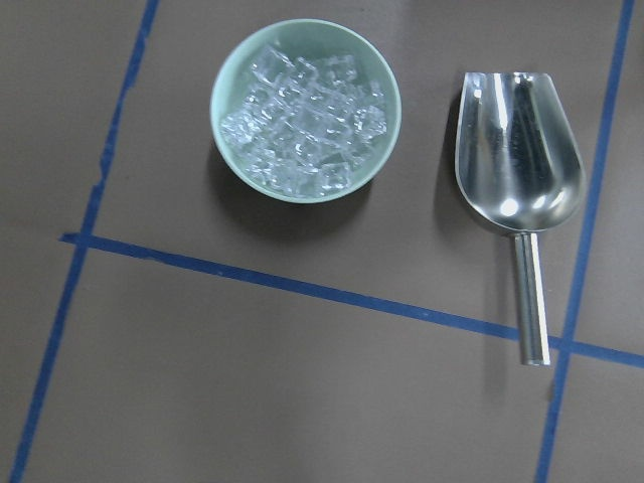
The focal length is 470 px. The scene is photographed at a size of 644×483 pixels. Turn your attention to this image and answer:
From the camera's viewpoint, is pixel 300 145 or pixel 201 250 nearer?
pixel 300 145

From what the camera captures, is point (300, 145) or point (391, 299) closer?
point (300, 145)

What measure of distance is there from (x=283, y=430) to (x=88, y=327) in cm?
17.4

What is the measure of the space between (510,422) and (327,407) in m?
0.148

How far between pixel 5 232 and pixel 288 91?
0.830 feet

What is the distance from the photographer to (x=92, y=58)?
15.25 inches

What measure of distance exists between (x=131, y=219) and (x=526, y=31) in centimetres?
37.2

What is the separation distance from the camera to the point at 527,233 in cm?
34.3

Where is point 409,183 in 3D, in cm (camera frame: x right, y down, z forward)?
(7.1, -4.7, 38.8)

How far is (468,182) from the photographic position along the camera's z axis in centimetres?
35.9

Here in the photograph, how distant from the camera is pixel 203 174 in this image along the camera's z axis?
38.2cm

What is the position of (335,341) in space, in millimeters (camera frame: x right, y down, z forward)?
(10, 82, 374)

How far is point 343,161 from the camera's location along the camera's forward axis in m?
0.350

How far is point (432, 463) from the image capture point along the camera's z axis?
36.9 centimetres

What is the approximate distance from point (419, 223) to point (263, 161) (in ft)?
0.451

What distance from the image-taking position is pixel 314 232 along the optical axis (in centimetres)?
38.1

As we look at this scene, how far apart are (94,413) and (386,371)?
0.232 meters

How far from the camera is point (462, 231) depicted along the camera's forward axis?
1.266 ft

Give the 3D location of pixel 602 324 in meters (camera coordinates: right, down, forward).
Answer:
(0.231, 0.070, 0.384)

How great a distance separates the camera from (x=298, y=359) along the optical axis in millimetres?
372

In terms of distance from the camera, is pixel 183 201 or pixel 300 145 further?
pixel 183 201
